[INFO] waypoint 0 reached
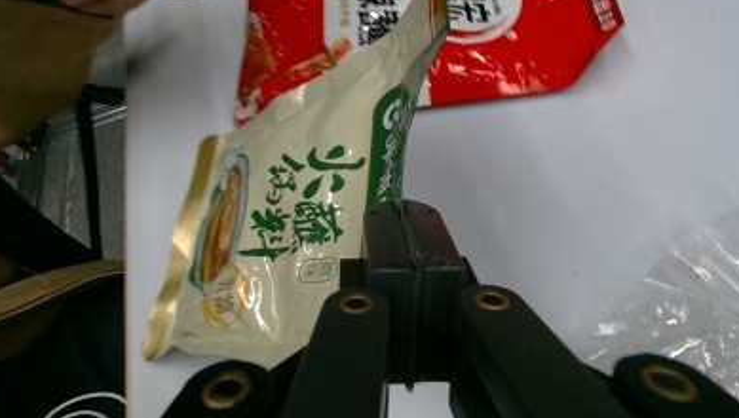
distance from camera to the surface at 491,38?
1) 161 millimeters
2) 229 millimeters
2
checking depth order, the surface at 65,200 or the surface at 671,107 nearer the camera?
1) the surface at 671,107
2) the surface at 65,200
1
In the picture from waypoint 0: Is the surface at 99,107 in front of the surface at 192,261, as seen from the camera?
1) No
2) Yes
1
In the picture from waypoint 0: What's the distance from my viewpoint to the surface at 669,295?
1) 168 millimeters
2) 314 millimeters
1
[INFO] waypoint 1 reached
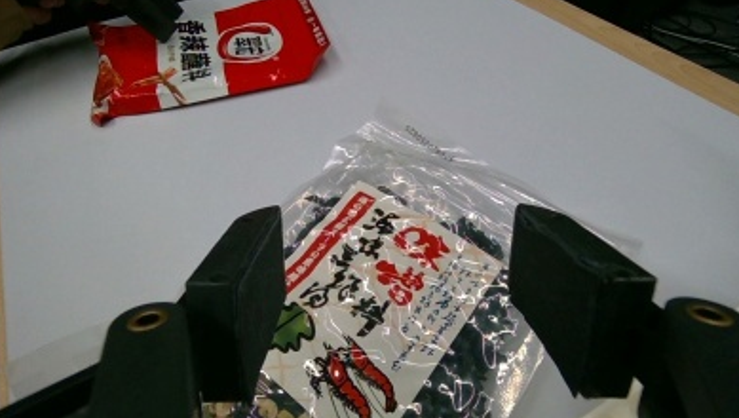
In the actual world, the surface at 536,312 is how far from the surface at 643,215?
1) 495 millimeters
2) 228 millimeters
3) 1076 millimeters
2
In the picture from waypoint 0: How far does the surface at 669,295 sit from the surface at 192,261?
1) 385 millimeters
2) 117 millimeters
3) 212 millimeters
3
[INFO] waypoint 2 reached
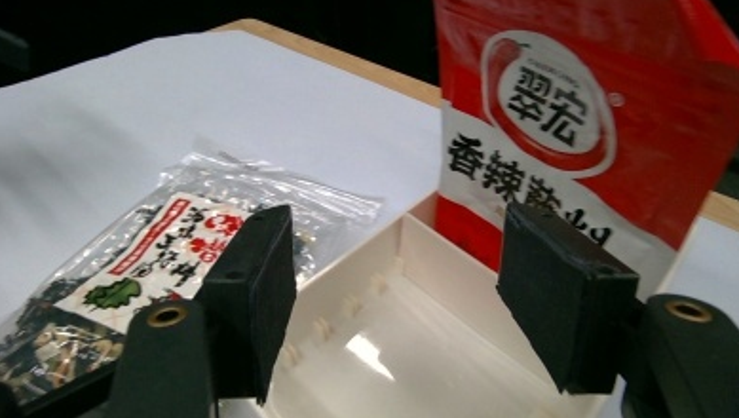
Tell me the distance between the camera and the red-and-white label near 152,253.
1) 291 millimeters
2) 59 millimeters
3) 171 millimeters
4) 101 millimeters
1
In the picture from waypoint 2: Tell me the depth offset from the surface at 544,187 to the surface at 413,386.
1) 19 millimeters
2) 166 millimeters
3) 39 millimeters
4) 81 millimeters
3
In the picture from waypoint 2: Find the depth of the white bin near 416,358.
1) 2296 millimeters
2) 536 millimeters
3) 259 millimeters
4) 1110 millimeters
3
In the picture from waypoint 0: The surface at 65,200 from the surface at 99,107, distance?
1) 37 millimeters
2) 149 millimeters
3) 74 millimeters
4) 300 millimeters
4
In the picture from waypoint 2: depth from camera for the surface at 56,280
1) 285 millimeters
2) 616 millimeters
1
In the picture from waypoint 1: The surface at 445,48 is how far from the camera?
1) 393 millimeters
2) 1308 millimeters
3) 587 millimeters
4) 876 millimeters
1
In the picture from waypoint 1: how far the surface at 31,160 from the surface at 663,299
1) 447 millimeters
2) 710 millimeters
1
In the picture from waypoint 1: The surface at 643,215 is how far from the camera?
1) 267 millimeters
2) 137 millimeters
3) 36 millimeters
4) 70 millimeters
1
